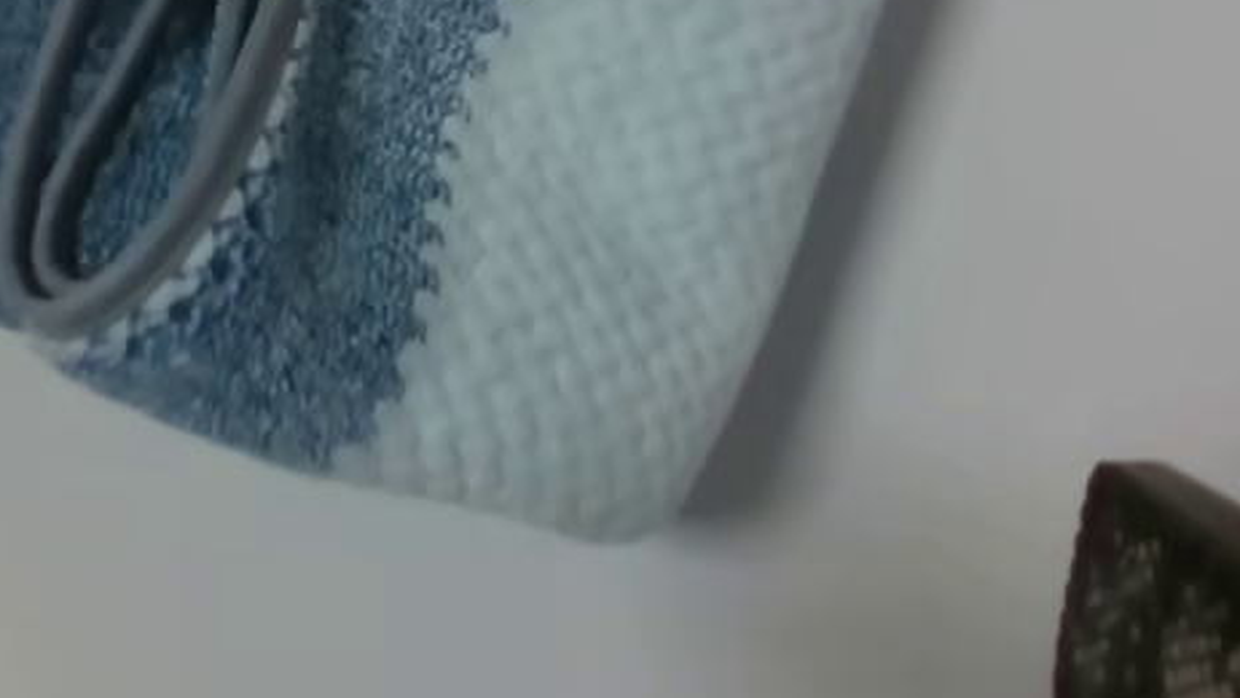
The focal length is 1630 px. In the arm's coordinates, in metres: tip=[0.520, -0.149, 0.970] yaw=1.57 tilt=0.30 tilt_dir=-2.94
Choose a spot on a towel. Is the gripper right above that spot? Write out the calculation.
Towel: at (411, 17)
Going straight down, the gripper lands at: (431, 272)
Offset right in the picture ≈ -0.003 m
Offset up in the picture ≈ 0.041 m
Picture right, in the arm's axes = (cos(yaw), sin(yaw)) = (cos(1.57), sin(1.57)) = (0.001, 1.000)
Picture up, in the arm's axes = (-sin(yaw), cos(yaw)) = (-1.000, 0.001)
Move = offset right × picture right + offset up × picture up = -0.003 × (0.001, 1.000) + 0.041 × (-1.000, 0.001) = (-0.041, -0.003) m
New position = tip + move = (0.520, -0.149) + (-0.041, -0.003) = (0.479, -0.152) m
Length of the move = √((-0.041)² + (-0.003)²) = 0.041 m
Lined up (within 0.02 m)? 0.041 ≥ 0.02, so no
